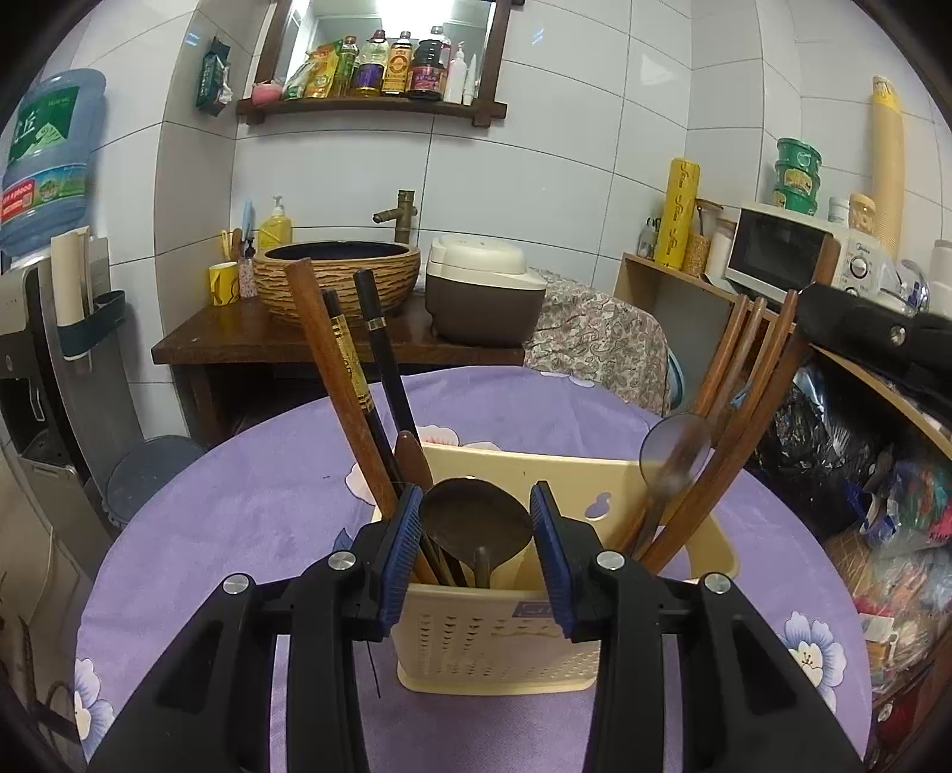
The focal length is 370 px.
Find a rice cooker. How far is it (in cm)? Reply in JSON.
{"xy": [484, 296], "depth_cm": 60.9}
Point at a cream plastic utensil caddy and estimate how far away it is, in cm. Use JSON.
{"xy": [457, 640], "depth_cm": 12.0}
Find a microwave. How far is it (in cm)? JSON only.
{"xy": [774, 253], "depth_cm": 62.2}
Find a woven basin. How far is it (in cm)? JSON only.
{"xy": [394, 264], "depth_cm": 65.4}
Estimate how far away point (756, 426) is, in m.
0.120
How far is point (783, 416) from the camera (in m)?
0.528
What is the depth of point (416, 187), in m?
0.903
